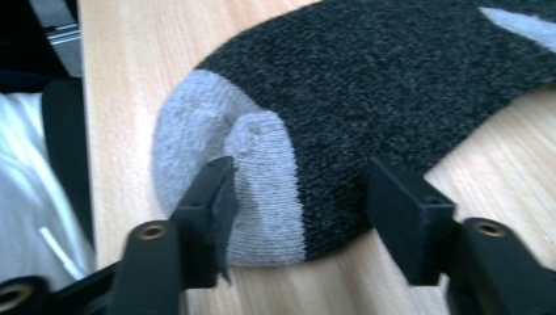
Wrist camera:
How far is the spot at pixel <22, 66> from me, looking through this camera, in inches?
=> Looks like 10.4 in.
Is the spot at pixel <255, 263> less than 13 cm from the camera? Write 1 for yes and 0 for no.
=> 1
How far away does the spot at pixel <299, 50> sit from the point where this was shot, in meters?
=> 0.120 m.
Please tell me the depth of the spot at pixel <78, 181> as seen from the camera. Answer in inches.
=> Approximately 6.3 in.
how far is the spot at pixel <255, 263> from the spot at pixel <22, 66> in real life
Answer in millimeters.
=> Somewhere around 312 mm.
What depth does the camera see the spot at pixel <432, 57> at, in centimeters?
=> 12.7 cm, roughly.
